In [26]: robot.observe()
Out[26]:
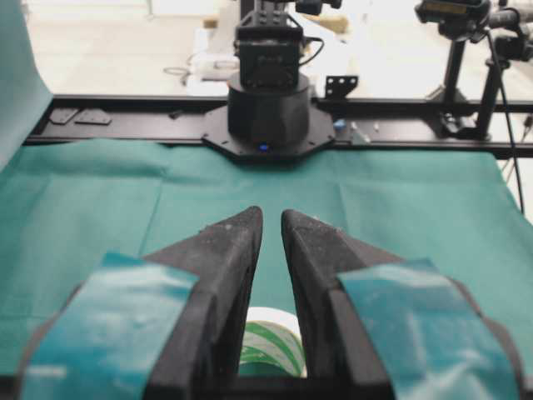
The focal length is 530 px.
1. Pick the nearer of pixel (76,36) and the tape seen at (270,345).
The tape seen at (270,345) is in front.
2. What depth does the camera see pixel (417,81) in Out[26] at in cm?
Roughly 258 cm from the viewpoint.
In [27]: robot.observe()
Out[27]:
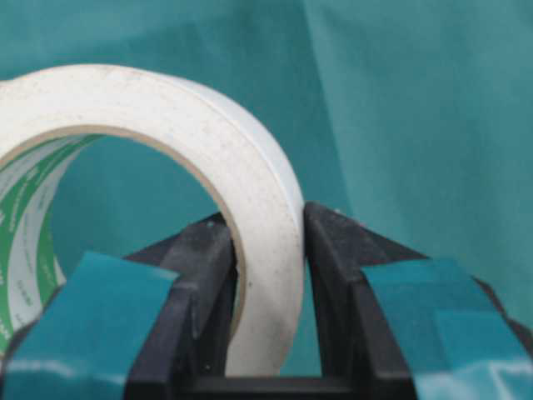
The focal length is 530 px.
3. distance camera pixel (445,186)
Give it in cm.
33 cm from the camera.
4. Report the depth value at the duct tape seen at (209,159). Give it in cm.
Roughly 13 cm from the viewpoint.
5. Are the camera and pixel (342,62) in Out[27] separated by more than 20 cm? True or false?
True.
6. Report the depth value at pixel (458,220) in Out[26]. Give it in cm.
Roughly 65 cm from the viewpoint.
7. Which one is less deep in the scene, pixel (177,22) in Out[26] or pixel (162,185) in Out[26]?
That's pixel (162,185) in Out[26].
